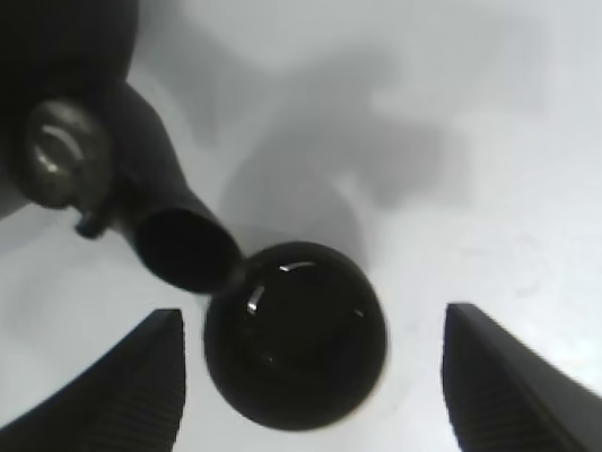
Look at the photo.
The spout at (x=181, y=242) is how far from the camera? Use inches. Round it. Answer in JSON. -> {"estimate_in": 4}
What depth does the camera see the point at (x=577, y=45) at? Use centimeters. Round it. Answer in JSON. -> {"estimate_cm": 17}
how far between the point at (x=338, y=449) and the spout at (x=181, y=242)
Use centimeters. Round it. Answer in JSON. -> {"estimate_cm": 12}
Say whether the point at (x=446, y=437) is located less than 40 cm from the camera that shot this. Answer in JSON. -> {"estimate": true}
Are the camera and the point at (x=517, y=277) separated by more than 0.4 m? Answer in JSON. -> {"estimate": false}
